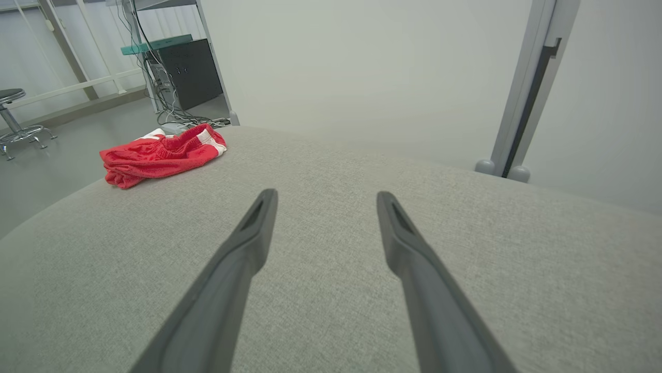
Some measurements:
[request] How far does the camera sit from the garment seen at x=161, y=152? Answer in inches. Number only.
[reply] 15.8
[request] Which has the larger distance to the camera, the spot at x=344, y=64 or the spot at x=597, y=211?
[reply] spot at x=344, y=64
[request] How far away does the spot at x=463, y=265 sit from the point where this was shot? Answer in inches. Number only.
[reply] 8.5
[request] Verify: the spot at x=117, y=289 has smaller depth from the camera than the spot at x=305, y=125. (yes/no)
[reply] Yes.
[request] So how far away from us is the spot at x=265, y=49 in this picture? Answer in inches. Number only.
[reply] 32.8
